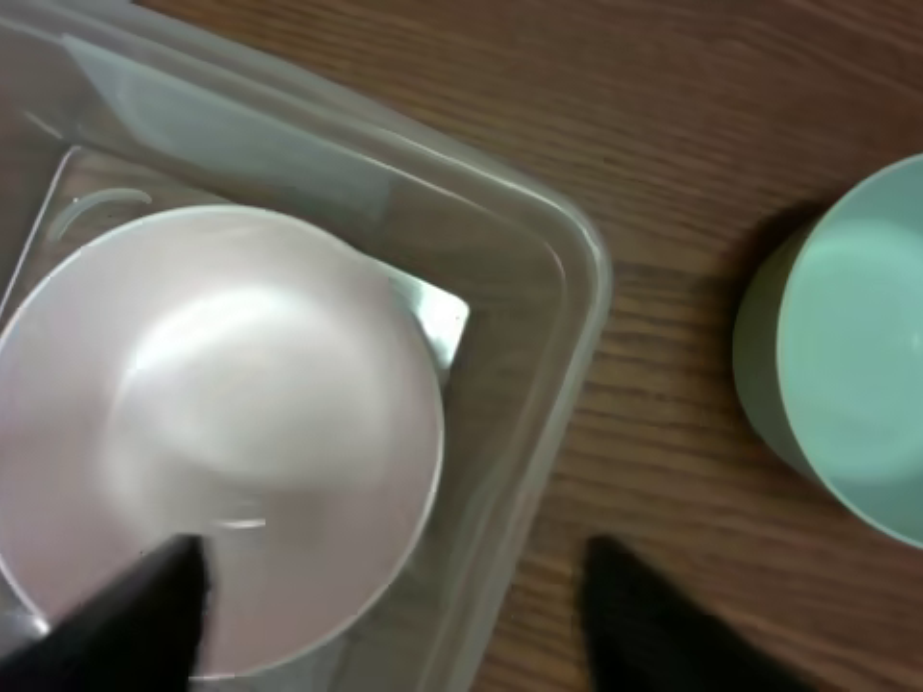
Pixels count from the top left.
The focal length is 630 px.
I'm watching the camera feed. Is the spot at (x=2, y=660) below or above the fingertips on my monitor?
The spot at (x=2, y=660) appears below the fingertips in the frame.
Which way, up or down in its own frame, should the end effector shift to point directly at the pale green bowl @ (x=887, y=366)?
Move down.
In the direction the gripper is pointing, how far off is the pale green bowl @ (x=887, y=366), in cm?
Approximately 13.1 centimetres.
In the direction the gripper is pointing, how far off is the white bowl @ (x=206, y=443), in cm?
Approximately 7.5 centimetres.
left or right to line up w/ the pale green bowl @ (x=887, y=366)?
Right, as far as I can tell.
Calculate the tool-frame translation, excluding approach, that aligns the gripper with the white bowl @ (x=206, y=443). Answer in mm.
Move the gripper 50 millimetres left and 27 millimetres down.
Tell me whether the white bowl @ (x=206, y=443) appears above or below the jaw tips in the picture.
The white bowl @ (x=206, y=443) appears above the jaw tips in the picture.
